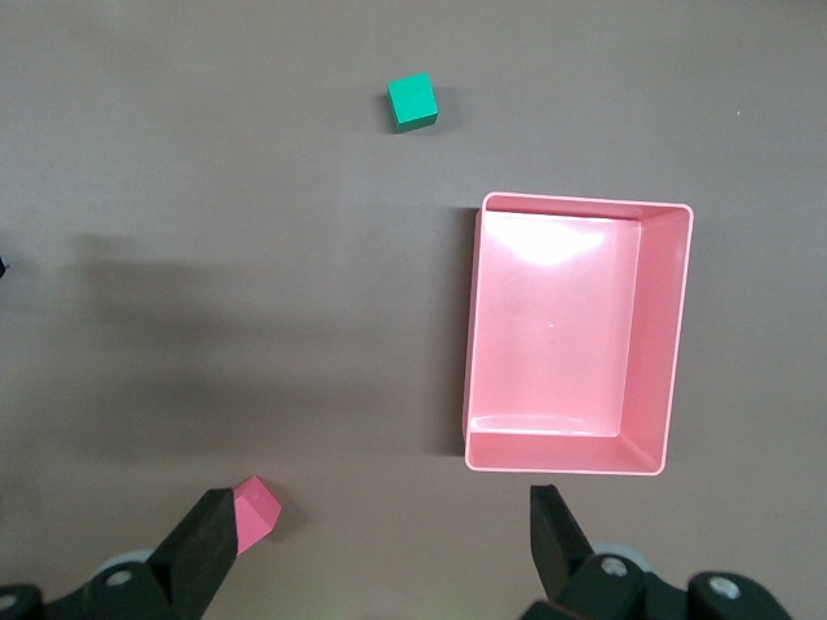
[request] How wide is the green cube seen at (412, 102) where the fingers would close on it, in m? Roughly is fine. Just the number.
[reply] 0.05
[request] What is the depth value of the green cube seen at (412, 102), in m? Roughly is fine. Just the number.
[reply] 0.58
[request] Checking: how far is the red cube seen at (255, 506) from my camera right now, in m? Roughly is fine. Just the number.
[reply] 0.62
